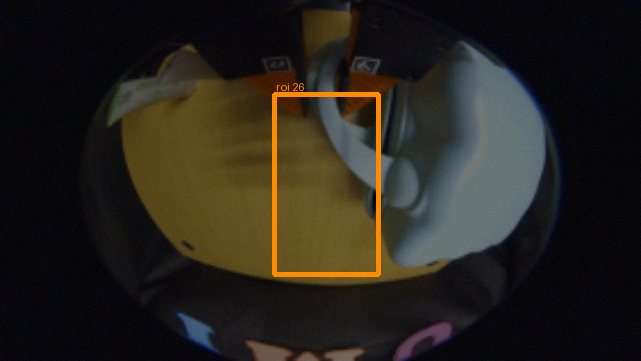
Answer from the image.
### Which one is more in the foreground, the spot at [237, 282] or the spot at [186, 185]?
The spot at [186, 185]

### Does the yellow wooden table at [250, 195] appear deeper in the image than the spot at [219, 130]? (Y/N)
Y

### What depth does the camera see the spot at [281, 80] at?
7.9 cm

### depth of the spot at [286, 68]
6.2 cm

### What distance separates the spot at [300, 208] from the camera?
24.2 cm

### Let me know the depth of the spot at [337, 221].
25.5 cm

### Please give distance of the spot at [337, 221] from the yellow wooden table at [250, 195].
14.8 cm

